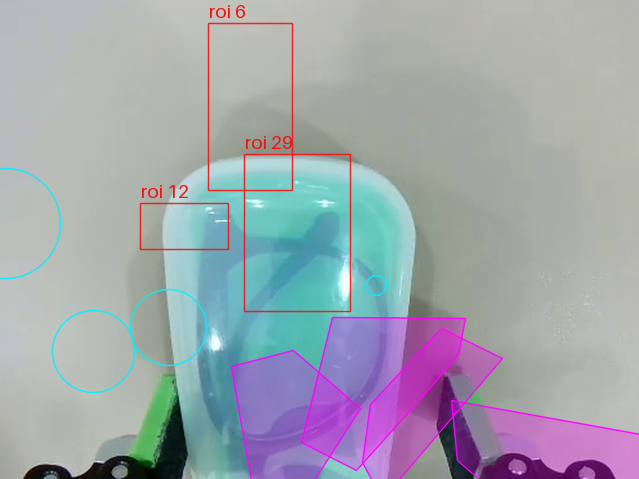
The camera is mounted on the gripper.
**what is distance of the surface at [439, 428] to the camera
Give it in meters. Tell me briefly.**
Close to 0.14m.

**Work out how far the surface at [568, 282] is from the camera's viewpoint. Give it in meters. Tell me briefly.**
0.14m from the camera.

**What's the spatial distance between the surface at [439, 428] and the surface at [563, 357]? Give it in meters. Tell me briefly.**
About 0.05m, straight-line.

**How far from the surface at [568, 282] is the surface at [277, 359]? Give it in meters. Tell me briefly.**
My estimate is 0.10m.

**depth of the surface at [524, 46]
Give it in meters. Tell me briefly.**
That's 0.12m.

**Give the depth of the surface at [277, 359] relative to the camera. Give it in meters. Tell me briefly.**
0.12m, roughly.

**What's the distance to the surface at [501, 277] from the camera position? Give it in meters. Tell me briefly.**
0.14m from the camera.

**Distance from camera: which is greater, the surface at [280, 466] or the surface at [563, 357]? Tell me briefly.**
The surface at [563, 357] lies farther out.

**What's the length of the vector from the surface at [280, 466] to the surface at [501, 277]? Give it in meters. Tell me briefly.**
~0.09m

